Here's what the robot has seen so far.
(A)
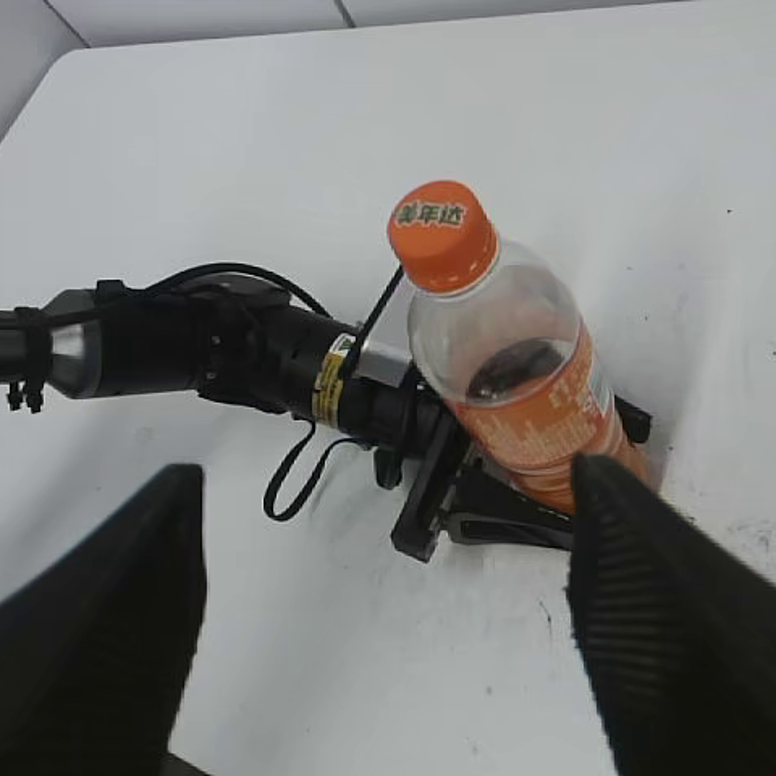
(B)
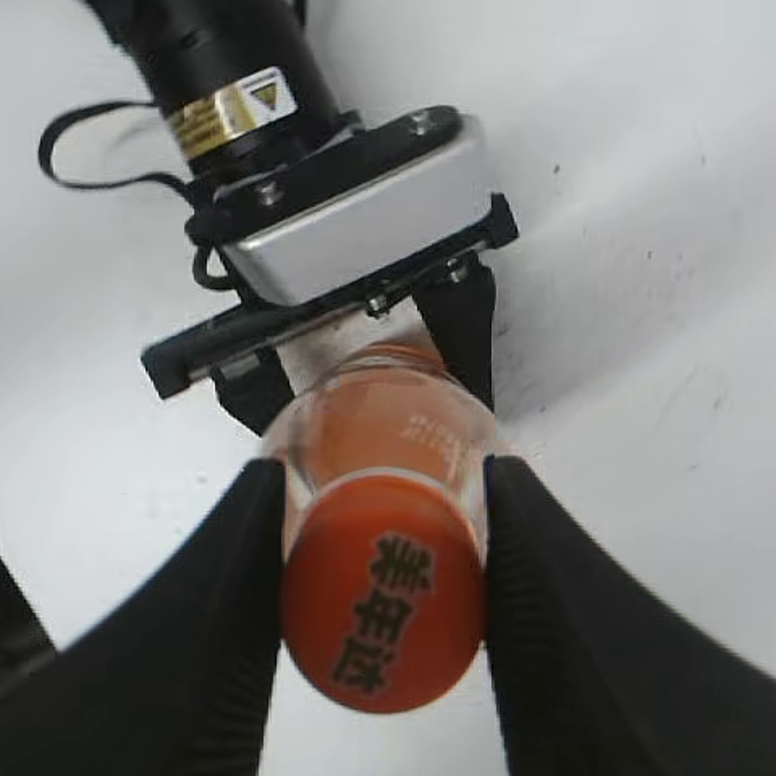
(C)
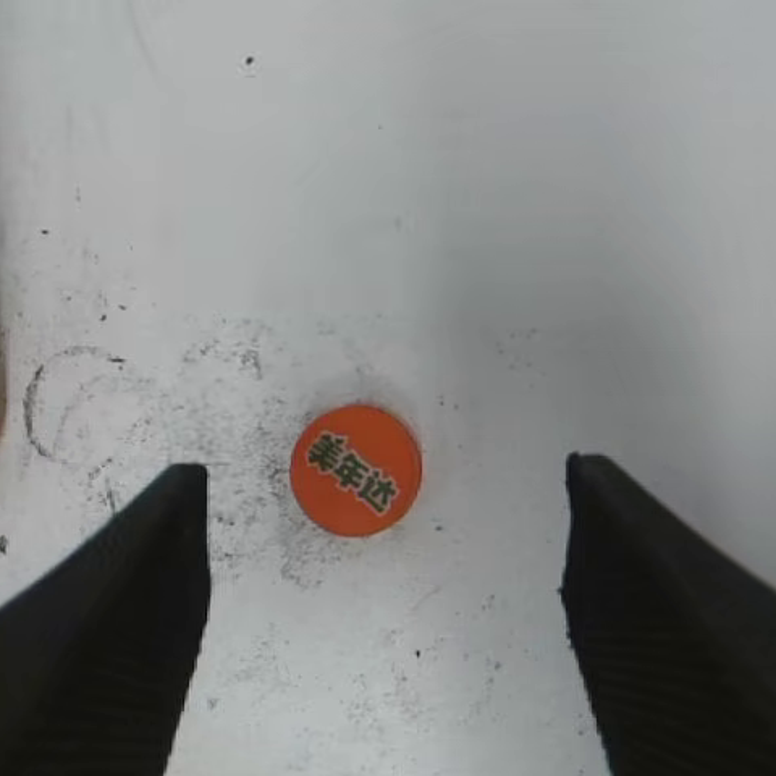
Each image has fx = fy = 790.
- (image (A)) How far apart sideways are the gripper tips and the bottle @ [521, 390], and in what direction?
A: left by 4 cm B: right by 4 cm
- B
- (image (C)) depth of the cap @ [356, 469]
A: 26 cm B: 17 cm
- B
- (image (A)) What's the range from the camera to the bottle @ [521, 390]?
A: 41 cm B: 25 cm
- B
